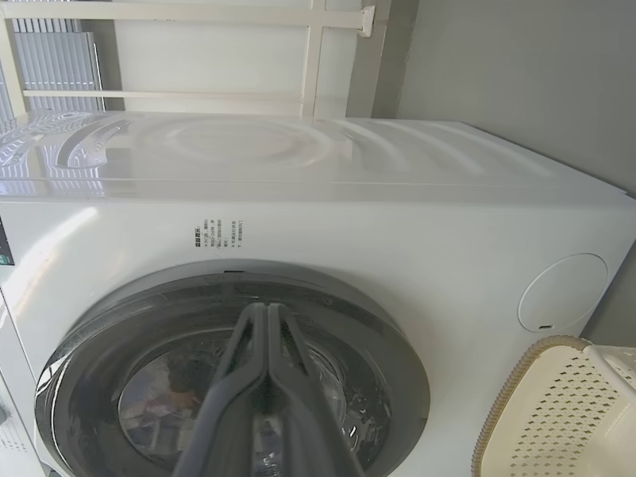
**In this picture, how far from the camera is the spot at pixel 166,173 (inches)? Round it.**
15 in

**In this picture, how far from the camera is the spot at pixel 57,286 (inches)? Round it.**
14 in

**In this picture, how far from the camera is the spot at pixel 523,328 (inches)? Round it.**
19 in

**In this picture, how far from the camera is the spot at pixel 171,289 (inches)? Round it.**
13 in

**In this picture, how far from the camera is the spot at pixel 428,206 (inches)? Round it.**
15 in

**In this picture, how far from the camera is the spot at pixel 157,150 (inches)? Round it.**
18 in

